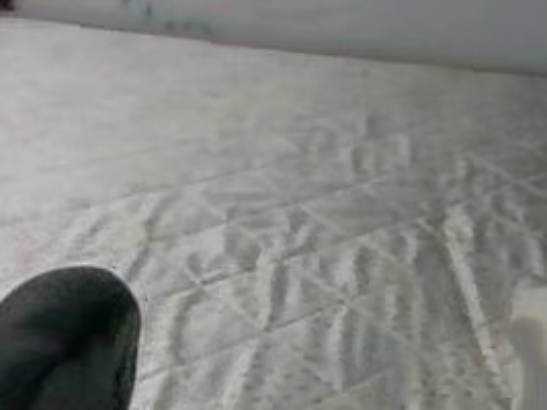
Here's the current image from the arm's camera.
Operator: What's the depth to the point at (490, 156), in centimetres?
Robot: 108.3 cm.
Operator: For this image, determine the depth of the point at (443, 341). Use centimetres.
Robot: 73.8 cm.
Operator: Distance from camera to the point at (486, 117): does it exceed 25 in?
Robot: Yes.
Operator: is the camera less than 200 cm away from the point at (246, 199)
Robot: Yes.
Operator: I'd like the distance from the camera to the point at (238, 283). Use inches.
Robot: 31.4 in.
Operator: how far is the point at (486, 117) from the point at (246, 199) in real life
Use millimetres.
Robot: 435 mm.
